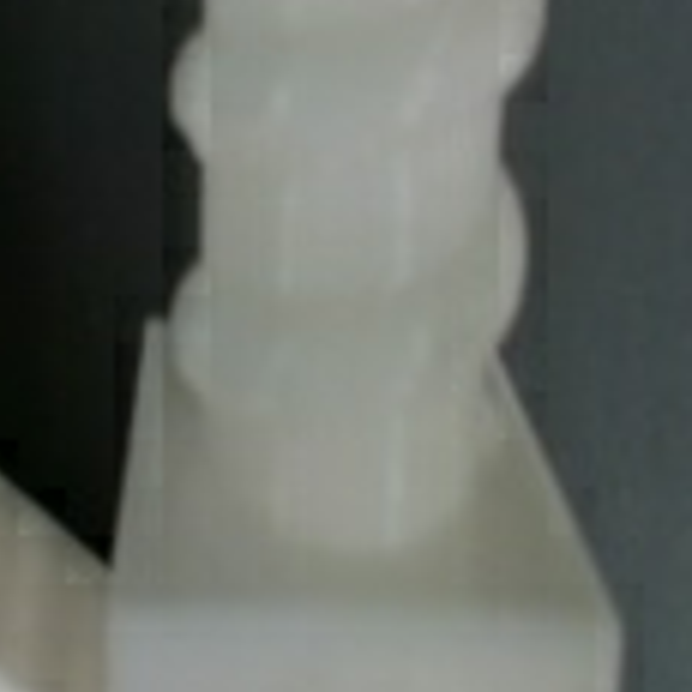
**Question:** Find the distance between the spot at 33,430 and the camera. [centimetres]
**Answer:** Looks like 14.5 centimetres.

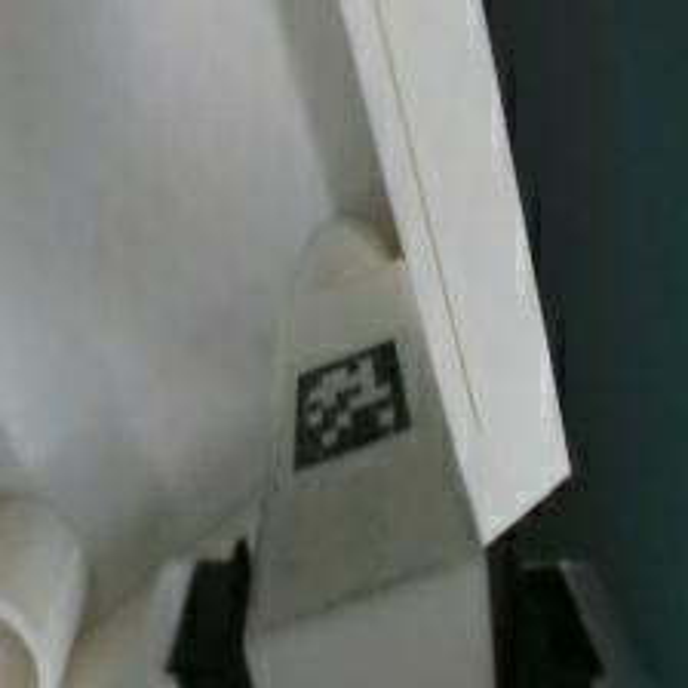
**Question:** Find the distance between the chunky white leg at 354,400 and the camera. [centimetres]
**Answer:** Looks like 8.8 centimetres.

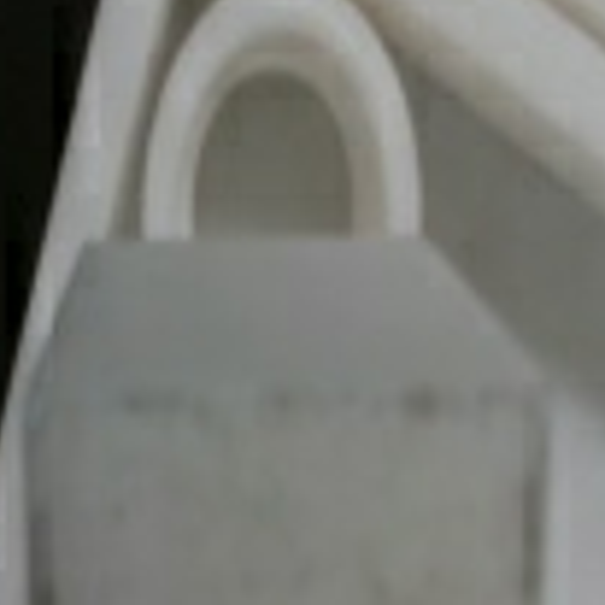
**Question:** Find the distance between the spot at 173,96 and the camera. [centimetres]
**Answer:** Looks like 10.9 centimetres.

